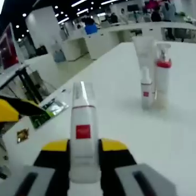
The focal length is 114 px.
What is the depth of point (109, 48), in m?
2.58
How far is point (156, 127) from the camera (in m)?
0.23
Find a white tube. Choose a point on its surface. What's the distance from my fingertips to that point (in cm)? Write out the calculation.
Where the fingertips would meet: pixel (94, 135), depth ≈ 12.8 cm
White tube: pixel (83, 132), depth ≈ 10.4 cm
Forward = object depth − fingertip depth = 10.4 − 12.8 = -2.4 cm
Right of the fingertips ≈ -1.3 cm
Down from the fingertips ≈ -1.3 cm
Total distance = √(forward² + right² + down²) = √((-2.4)² + (-1.3)² + (-1.3)²) = 3.0 cm
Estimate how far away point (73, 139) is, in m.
0.10
